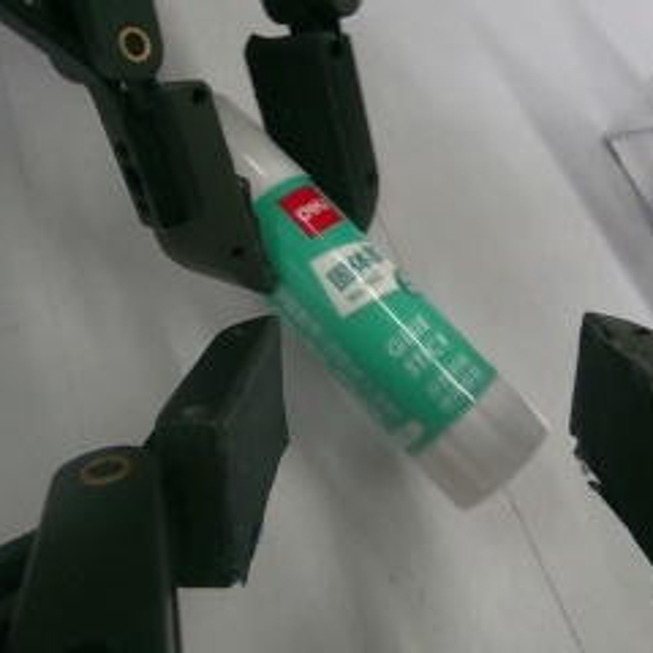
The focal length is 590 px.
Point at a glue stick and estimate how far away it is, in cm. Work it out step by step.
Pixel: (469, 428)
Edge pixels: (307, 341), (390, 262)
Size in pixels = √((390 - 307)² + (341 - 262)²) = 115 px
Actual size ≈ 2.2 cm
Depth = focal length × actual size / size in pixels = 590 × 2.2 / 115 = 11.3 cm
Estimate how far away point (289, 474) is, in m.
0.140
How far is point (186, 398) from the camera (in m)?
0.074
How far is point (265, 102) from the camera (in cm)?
12.8
